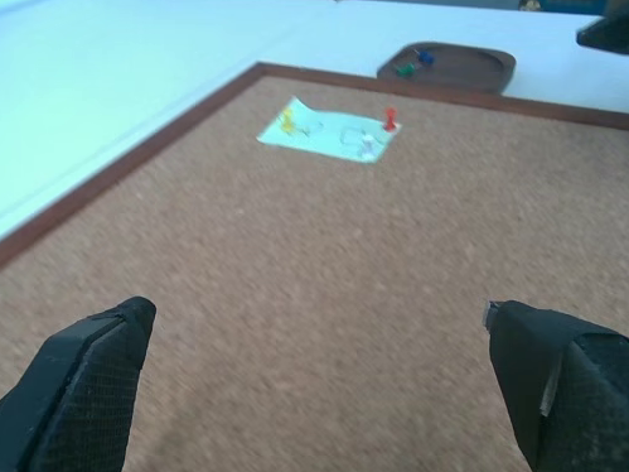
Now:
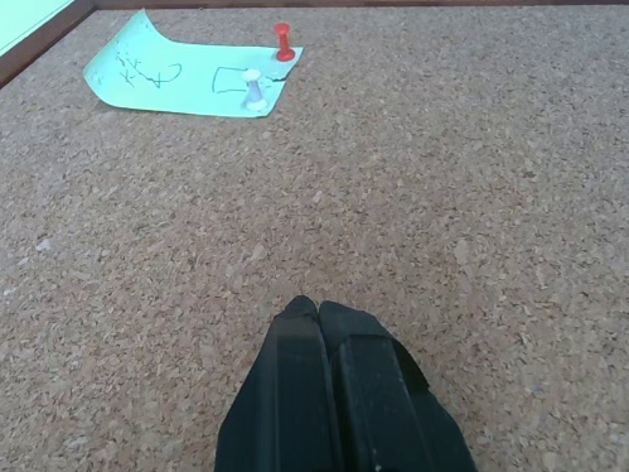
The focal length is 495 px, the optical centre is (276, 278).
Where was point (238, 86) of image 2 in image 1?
[357, 142]
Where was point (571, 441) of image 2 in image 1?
hidden
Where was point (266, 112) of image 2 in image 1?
[372, 161]
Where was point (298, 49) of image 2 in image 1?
[398, 125]
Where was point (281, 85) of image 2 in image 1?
[384, 146]
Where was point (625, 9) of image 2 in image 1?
[619, 133]
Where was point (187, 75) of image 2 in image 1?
[325, 130]
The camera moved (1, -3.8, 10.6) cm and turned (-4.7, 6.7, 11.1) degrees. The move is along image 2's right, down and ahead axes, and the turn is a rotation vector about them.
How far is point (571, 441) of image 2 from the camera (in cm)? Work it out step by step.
Same point in image 1: hidden, so can't triangulate
Estimated depth: about 8.6 cm
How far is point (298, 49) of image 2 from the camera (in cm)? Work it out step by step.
Same point in image 1: (398, 125)
Lens distortion: small
Corrected for the turn = (398, 125) rotated by (4.7, -6.7, -11.1) degrees = (305, 67)
Shift in y = 67 - 49 = 18 px
Pixels from centre = 67 - 278 = -211 px
Depth = (focal length * move down - pixels from centre * move ahead) / shift = (495 * (-3.8) - (-211) * 10.6) / 18 = (-1881 - (-2236.6)) / 18 = 355.6 / 18 = 19.8 cm
